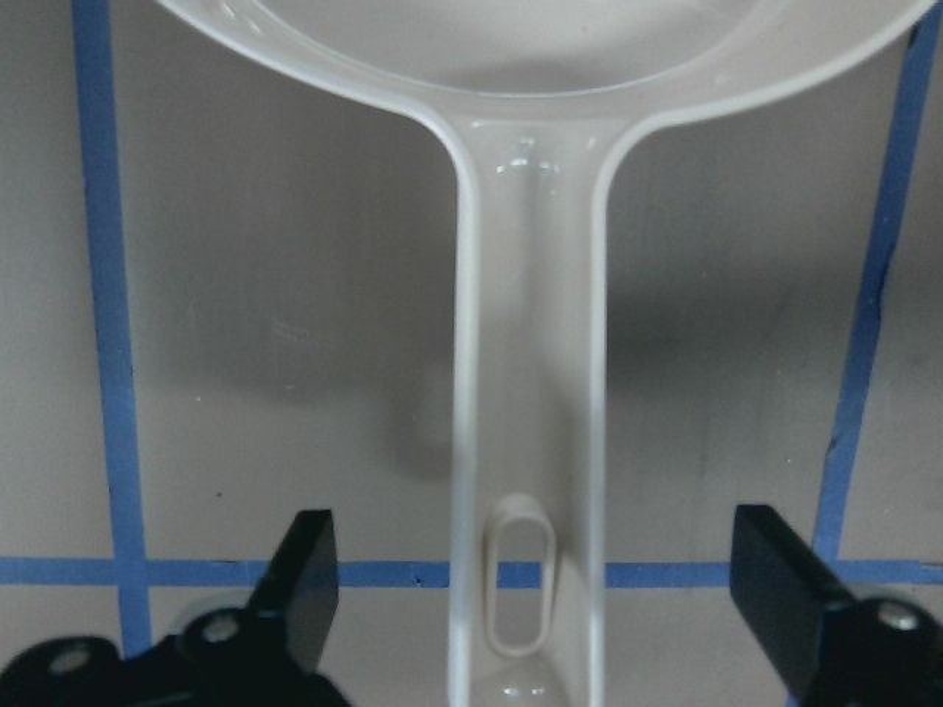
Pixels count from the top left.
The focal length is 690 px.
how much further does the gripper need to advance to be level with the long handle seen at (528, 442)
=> around 35 mm
